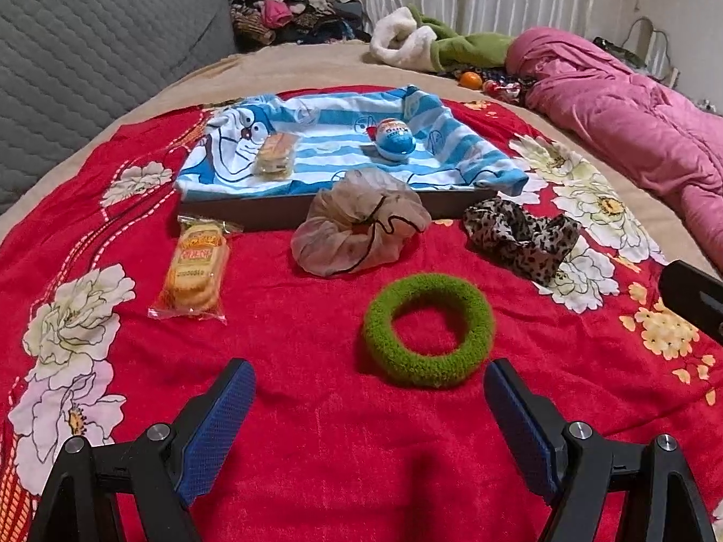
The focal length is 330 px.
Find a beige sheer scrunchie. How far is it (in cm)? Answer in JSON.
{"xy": [359, 224], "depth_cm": 24.3}
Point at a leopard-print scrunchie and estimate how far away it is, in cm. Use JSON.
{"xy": [521, 234], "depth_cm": 26.6}
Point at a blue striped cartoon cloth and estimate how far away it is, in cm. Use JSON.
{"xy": [335, 151], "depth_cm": 39.9}
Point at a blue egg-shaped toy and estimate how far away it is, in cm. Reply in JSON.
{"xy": [394, 138], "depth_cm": 36.0}
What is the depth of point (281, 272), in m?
0.247
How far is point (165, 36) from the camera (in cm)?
77.1
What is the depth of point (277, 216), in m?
0.281
